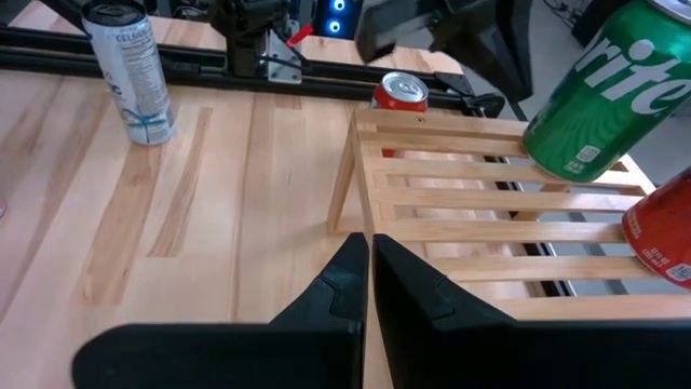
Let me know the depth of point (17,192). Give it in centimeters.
About 36.8 centimeters.
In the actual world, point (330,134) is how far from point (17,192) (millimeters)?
Straight line: 367 millimeters.
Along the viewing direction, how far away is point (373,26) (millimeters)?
224 millimeters from the camera.
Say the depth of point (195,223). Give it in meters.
Point (195,223) sits about 0.384 meters away.
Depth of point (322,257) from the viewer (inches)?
15.2 inches.
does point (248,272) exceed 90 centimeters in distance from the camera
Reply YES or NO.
NO.
